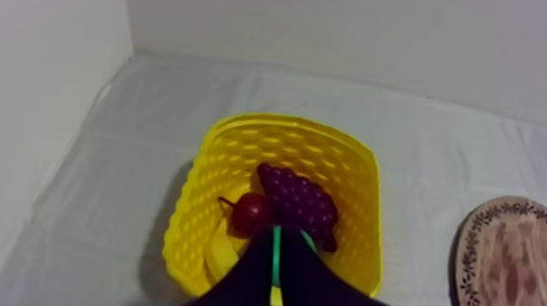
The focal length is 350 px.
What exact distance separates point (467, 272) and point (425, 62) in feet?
1.266

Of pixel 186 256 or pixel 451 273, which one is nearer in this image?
pixel 186 256

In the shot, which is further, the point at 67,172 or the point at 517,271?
the point at 67,172

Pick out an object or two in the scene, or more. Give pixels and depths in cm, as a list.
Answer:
- grapes (298, 201): 39.9 cm
- small red fruit (251, 210): 38.7 cm

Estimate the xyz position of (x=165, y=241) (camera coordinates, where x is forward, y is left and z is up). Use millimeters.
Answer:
(284, 94, -77)

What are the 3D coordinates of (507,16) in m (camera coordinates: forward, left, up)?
(0.485, -0.424, 0.248)

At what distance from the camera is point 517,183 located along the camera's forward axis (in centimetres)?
49.4

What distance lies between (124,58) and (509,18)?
0.742 meters

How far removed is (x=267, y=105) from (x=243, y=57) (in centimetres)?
13.2

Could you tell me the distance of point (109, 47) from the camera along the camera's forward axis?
564 millimetres

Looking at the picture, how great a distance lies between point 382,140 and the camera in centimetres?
54.0

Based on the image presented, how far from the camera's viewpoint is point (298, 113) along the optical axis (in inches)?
22.34

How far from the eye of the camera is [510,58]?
54.0cm

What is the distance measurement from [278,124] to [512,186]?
16.72 inches

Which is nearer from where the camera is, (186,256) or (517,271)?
(186,256)

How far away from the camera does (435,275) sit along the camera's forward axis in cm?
39.1

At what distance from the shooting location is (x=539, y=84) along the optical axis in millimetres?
559

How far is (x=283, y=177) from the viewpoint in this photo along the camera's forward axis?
421mm
